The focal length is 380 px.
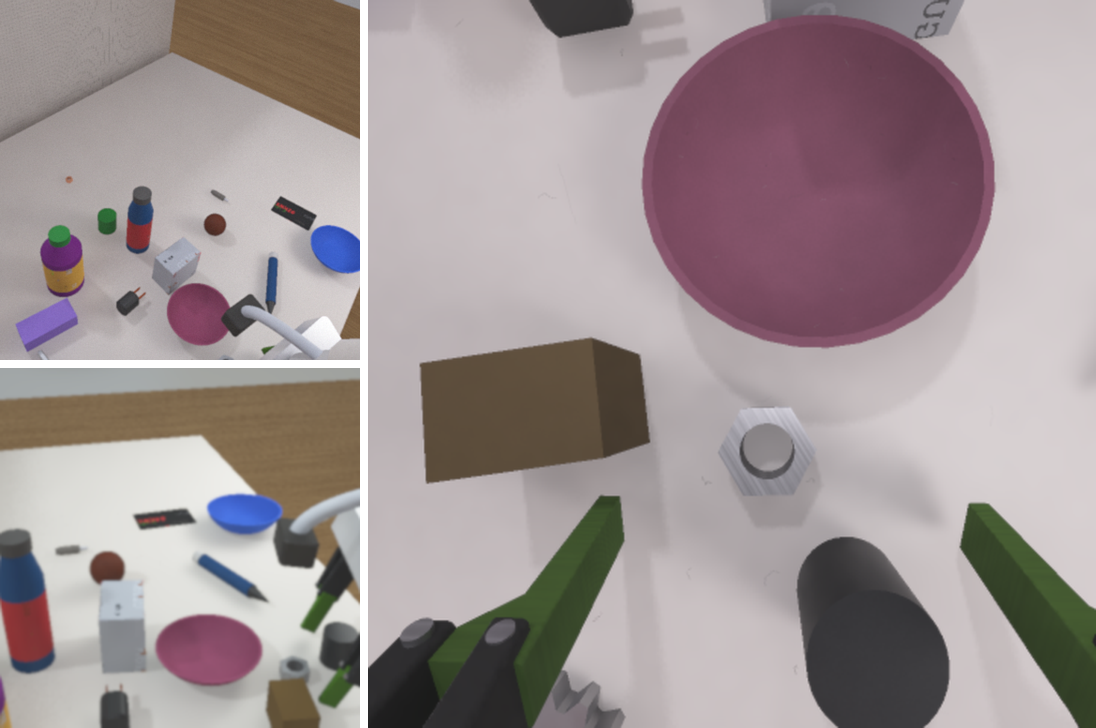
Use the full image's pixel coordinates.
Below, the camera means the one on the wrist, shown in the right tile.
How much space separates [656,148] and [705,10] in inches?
2.98

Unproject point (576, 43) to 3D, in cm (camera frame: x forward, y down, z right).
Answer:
(14.9, -12.1, -5.8)

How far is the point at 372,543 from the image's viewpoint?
0.14 meters

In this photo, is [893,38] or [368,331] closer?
[893,38]

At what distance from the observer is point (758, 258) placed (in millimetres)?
129

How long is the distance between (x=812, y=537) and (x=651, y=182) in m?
0.12

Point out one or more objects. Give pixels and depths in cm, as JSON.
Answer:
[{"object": "block", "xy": [531, 408], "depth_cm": 9.9}, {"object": "cylinder", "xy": [869, 640], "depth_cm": 8.5}, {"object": "bowl", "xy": [819, 181], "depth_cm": 12.9}, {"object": "nut", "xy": [768, 478], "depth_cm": 11.3}]

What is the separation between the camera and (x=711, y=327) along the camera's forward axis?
0.13 m

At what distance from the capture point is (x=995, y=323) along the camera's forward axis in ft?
0.40

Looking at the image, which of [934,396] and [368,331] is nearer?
[934,396]

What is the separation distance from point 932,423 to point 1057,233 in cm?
7.9

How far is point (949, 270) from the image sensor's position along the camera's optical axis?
4.07 inches

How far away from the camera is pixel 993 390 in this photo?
12.0 cm

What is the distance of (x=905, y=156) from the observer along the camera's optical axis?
0.12 meters

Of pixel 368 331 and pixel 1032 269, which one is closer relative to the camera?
pixel 1032 269

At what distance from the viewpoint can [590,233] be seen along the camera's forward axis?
14.1 cm

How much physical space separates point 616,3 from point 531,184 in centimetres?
6.8

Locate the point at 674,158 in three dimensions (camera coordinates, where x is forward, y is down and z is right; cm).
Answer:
(12.1, -6.4, -1.7)
